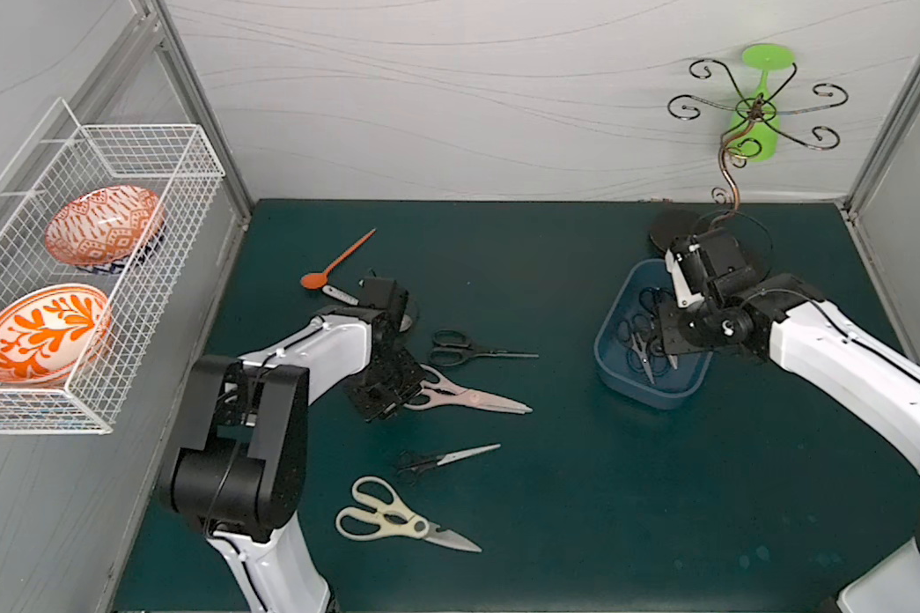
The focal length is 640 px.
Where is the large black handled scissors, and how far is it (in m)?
(451, 349), 1.030 m
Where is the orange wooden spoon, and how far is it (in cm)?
(320, 280), 111.7 cm
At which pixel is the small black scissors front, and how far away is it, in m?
(410, 467), 0.905 m
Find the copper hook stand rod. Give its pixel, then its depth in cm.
(747, 136), 95.3 cm
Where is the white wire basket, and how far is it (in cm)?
(47, 312), 64.7 cm
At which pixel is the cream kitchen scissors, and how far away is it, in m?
(382, 511), 0.861 m
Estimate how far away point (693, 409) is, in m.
0.958
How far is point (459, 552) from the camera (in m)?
0.834
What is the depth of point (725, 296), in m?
0.677
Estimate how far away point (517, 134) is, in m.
1.161
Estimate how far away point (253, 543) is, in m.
0.522
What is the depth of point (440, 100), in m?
1.095
